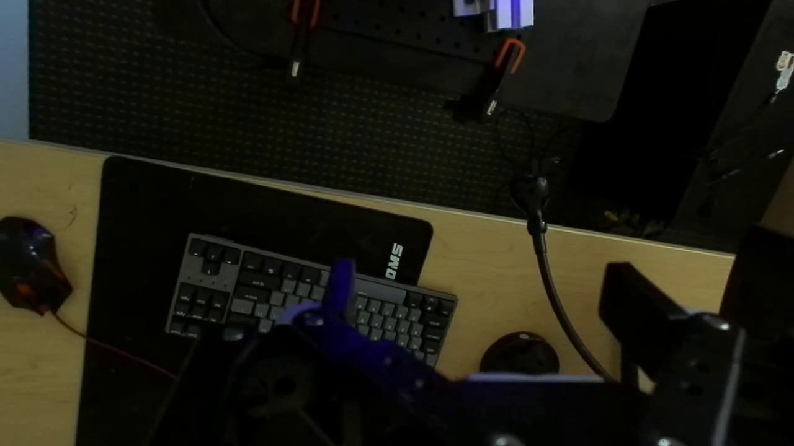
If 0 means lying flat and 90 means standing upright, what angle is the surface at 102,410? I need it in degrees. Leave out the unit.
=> 5
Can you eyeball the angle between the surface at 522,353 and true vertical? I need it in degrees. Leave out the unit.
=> 78
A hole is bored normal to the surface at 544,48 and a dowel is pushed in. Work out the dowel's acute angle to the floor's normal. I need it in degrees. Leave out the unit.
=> 1
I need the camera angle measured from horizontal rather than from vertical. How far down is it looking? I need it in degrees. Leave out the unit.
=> 71
